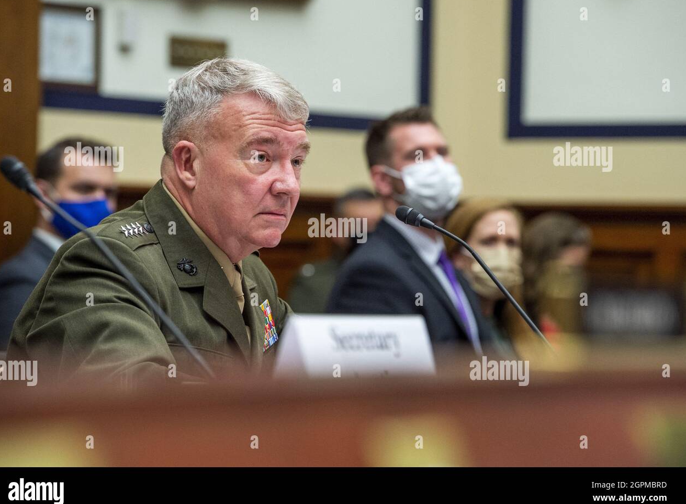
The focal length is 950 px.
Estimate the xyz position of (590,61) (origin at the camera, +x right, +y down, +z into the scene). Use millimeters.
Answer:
(1241, -957, 4795)

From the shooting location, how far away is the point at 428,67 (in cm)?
476

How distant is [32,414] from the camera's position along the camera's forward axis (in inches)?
20.9

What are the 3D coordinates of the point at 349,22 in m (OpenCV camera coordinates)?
(0.03, -1.09, 4.53)

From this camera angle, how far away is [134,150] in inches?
161

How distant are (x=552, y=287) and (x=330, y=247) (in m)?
2.19

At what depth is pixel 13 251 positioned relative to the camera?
3017mm

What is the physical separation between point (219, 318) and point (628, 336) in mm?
644

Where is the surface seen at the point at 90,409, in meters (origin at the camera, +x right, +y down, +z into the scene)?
(-0.14, 0.09, 0.54)

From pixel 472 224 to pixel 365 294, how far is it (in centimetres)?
75

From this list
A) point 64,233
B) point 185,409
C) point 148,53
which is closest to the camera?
point 185,409

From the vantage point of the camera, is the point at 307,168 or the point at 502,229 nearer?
the point at 502,229

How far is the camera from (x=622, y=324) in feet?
4.71

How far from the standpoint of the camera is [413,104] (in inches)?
185

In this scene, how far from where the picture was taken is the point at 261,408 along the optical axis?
57 cm

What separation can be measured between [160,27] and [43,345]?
2.95 metres

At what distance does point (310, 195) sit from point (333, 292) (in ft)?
6.59

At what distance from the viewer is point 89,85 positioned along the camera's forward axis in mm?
3963

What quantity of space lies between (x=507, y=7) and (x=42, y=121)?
2382 mm

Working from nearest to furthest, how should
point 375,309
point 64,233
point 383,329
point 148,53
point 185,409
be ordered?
1. point 185,409
2. point 383,329
3. point 375,309
4. point 64,233
5. point 148,53

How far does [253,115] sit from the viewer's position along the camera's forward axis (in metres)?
1.58

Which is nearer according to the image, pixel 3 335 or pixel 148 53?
pixel 3 335
